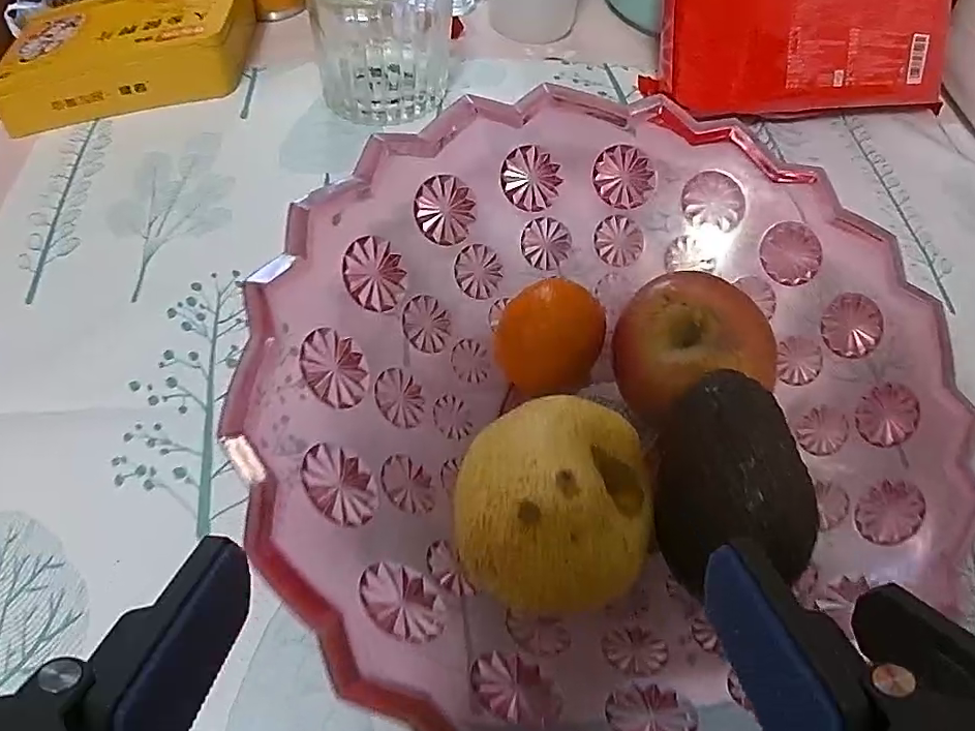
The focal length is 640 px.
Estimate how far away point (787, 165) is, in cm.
25.2
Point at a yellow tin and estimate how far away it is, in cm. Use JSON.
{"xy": [123, 48], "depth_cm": 31.3}
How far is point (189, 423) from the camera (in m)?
0.25
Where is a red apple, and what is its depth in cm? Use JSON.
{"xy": [692, 336], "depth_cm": 21.7}
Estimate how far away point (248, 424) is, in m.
0.18
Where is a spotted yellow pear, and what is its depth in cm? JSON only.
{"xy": [551, 507], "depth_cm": 16.8}
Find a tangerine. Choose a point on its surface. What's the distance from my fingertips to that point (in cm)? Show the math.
Where the fingertips would meet: at (468, 541), depth ~ 13.1 cm
Tangerine: at (549, 336), depth ~ 23.3 cm
Forward = object depth - fingertip depth = 23.3 - 13.1 = 10.2 cm
Right of the fingertips ~ 3.0 cm
Down from the fingertips ~ -4.9 cm
Total distance = sqrt(forward**2 + right**2 + down**2) = sqrt(10.2**2 + 3.0**2 + (-4.9)**2) = 11.7 cm
